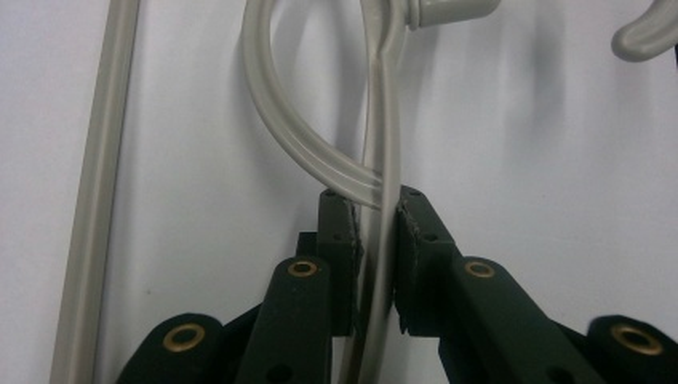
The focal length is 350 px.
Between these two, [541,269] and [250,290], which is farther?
[541,269]

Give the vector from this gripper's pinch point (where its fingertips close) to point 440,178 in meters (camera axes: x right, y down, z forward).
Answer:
(0.026, -0.012, 0.007)

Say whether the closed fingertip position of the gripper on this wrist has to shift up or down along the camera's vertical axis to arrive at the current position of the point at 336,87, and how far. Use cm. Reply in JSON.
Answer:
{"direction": "up", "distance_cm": 4.7}

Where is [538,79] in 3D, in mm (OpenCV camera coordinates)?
(76, -43, 132)

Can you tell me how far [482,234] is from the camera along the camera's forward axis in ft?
0.377

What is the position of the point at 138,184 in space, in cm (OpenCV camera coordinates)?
(-5.6, -0.2, 9.6)

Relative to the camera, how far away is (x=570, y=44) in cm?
13.6

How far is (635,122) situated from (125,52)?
182 mm

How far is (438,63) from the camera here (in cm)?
12.3

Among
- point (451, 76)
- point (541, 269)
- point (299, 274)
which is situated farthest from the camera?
point (451, 76)

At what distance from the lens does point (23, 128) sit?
0.414 feet

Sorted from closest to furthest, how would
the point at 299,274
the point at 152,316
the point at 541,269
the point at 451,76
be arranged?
1. the point at 299,274
2. the point at 152,316
3. the point at 541,269
4. the point at 451,76

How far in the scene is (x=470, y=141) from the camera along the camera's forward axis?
0.408 feet

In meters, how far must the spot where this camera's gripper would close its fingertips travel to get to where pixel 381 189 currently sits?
0.028

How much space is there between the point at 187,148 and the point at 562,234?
122 millimetres

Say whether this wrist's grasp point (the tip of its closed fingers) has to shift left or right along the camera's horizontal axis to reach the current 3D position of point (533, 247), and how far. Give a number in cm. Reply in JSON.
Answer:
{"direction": "right", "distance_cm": 5.4}

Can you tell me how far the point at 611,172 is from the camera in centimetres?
12.1

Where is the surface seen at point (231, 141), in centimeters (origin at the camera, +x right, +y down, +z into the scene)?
(-3.1, -1.5, 10.0)

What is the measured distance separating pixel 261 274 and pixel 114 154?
0.178ft

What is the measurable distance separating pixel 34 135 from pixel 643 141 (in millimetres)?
221

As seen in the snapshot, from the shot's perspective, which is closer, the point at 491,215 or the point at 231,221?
the point at 231,221

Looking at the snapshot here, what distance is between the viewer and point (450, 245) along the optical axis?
0.070 metres

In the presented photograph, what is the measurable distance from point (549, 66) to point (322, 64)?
0.088 metres

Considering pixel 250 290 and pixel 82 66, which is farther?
pixel 82 66

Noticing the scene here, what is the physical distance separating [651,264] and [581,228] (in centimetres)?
2.4

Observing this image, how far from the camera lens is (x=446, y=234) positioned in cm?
7.2

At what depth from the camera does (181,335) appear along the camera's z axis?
56 mm
